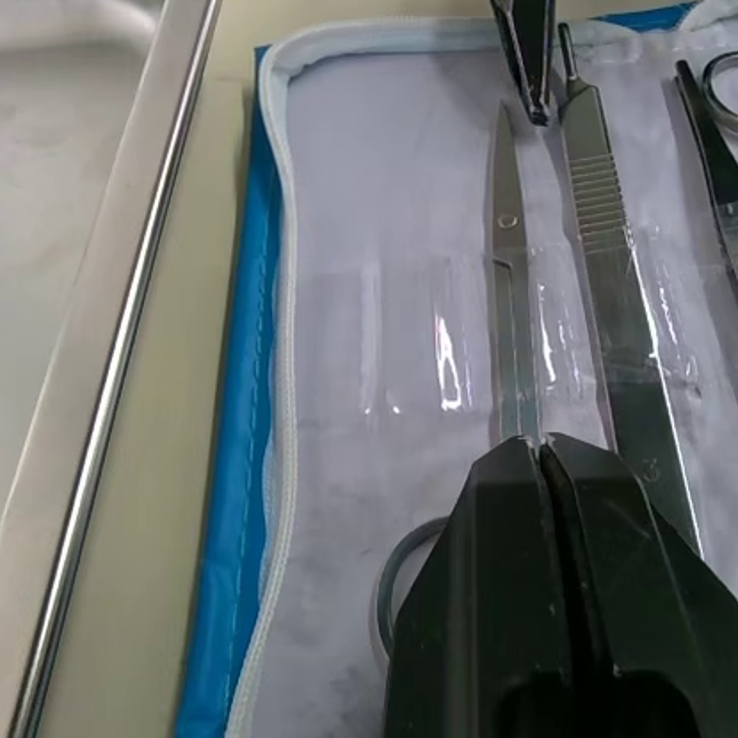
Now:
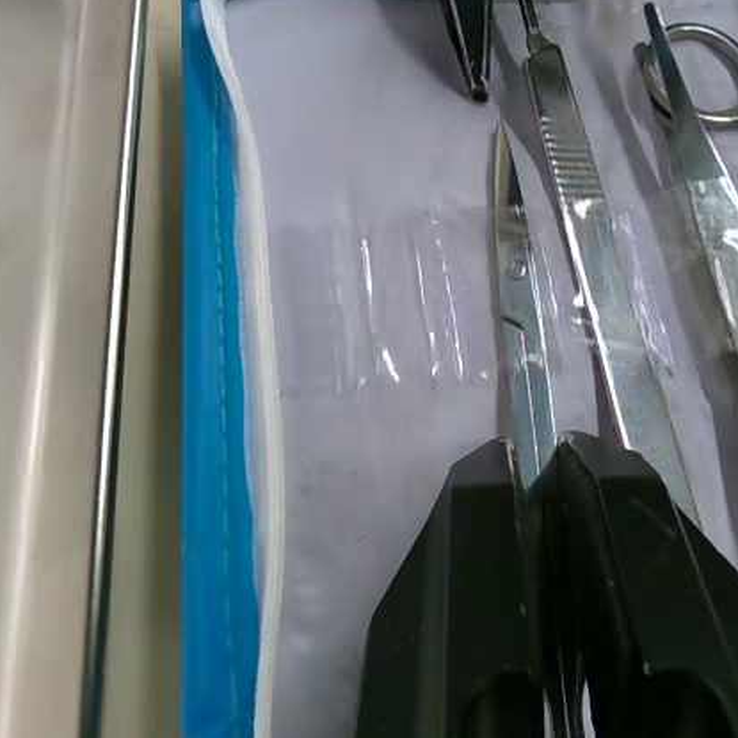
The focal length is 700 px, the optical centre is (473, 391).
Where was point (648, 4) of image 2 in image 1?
[688, 42]
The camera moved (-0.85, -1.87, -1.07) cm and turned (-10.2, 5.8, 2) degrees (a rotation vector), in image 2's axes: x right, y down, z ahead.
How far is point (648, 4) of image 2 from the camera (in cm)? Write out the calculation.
Match in image 1: (688, 42)
Lens distortion: too large to triangulate
Estimated depth ≈ 14.5 cm
